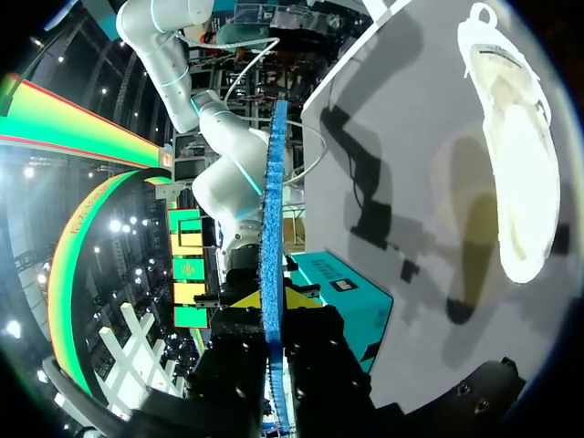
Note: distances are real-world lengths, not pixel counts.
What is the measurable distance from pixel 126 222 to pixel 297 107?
554.6 centimetres

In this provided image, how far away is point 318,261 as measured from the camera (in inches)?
22.96

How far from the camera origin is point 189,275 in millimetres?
6093

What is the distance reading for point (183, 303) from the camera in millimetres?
6078

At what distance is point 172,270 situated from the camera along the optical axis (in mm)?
5990

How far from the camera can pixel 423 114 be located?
0.749 ft

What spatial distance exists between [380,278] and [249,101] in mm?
2380

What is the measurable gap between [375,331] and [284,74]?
10.172 ft

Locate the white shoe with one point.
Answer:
[521,163]

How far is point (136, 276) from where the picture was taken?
4558mm

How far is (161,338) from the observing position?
4.891m

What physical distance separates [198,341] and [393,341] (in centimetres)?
817.1

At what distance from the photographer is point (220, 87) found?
74.78 inches

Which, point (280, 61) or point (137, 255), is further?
point (137, 255)

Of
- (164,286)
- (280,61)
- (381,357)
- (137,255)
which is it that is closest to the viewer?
(381,357)

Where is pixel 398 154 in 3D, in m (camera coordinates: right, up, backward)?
(0.218, 0.123, -0.313)

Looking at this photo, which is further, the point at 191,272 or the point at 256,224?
the point at 191,272

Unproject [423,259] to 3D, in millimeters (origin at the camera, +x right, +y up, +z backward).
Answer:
(238, -71, -266)
